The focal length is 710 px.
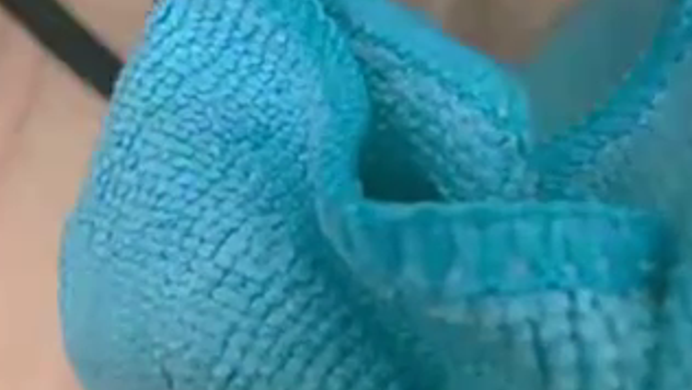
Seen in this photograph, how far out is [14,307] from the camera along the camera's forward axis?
0.655ft

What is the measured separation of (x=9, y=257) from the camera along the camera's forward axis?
0.662ft

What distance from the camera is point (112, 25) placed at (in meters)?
0.216

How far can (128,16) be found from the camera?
21.7cm

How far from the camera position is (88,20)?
0.708 ft

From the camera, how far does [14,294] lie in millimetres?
200

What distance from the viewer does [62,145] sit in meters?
0.208
